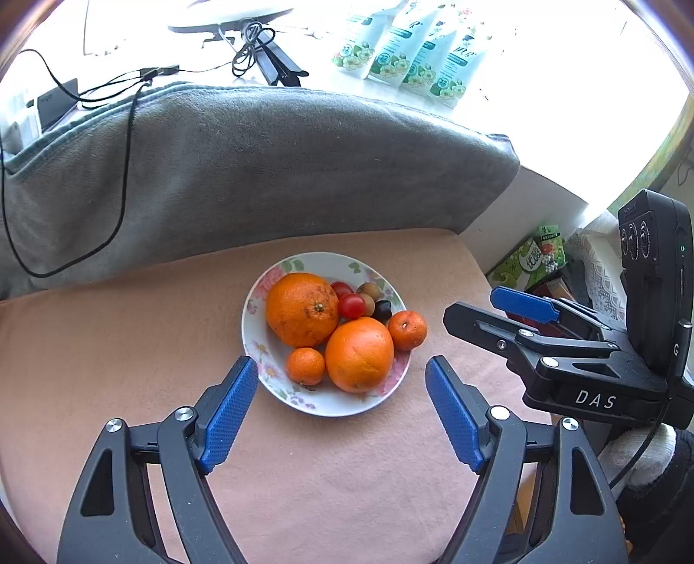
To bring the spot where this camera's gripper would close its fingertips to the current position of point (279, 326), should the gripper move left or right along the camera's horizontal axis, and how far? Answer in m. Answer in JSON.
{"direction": "left", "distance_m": 0.056}

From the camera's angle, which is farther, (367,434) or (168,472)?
(367,434)

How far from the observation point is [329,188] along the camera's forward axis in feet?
0.893

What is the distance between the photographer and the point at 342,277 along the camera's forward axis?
314 millimetres

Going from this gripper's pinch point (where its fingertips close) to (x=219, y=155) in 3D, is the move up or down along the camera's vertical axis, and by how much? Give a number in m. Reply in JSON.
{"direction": "up", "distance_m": 0.143}

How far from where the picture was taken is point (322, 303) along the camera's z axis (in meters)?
0.239

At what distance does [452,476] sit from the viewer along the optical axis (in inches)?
9.10

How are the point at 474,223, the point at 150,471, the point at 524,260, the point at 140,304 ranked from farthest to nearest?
the point at 524,260
the point at 474,223
the point at 140,304
the point at 150,471

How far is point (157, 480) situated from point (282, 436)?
0.141 metres

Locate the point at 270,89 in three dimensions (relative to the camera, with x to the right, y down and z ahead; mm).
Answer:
(-61, -168, 176)

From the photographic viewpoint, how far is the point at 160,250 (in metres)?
0.231

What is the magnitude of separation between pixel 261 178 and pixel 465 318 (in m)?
0.205

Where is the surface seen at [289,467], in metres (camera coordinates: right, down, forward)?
(-0.050, 0.168, 0.204)

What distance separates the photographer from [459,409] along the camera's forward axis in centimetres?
7.7

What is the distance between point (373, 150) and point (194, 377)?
0.283 metres

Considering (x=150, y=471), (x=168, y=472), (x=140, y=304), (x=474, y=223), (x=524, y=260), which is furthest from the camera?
(x=524, y=260)

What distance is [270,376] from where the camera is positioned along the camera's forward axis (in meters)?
0.223

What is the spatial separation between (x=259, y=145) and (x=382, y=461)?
12.47 inches

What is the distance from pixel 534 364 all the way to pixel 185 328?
0.954ft

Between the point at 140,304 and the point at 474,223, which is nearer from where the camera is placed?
the point at 140,304

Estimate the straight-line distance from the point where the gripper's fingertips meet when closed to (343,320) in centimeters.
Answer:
12.4

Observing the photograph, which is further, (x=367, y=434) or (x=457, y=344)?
(x=457, y=344)

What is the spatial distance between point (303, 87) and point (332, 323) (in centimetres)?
22.1

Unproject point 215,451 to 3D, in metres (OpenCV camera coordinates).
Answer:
(-0.039, 0.051, 0.064)

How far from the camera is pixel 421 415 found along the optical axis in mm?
263

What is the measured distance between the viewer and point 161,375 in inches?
8.27

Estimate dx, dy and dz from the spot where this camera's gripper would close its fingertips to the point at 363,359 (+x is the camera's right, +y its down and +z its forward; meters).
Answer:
(0.017, 0.025, 0.083)
